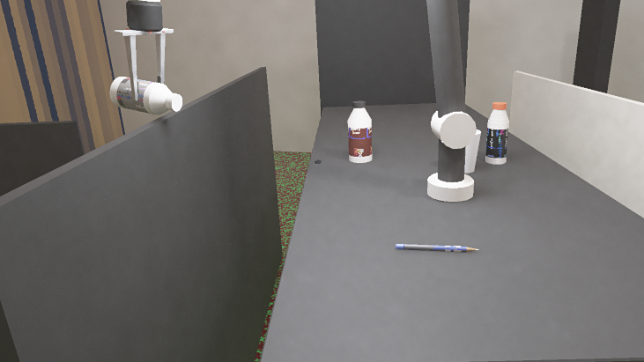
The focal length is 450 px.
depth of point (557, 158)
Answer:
1456 mm.
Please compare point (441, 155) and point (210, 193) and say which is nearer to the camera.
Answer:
Point (441, 155).
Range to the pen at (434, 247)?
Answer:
652 mm.
